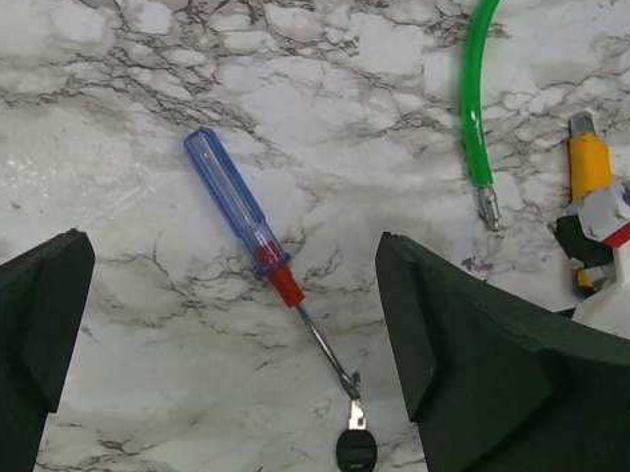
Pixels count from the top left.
| the key @ x=357, y=444 offset from gripper (L/R) | Right: 7.1 centimetres |
| claw tip to the blue-and-red-handled screwdriver @ x=242, y=211 distance | 16.0 centimetres |
